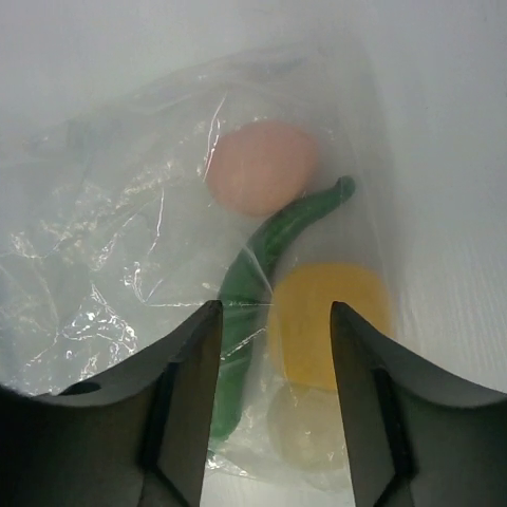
Input: Estimate depth: the green pod. Round it.
Output: The distance between the lens and the green pod is 23 centimetres.
Input: On which side, left or right, of the fingers is the green pod?
Output: With respect to the fingers, the green pod is located on the left.
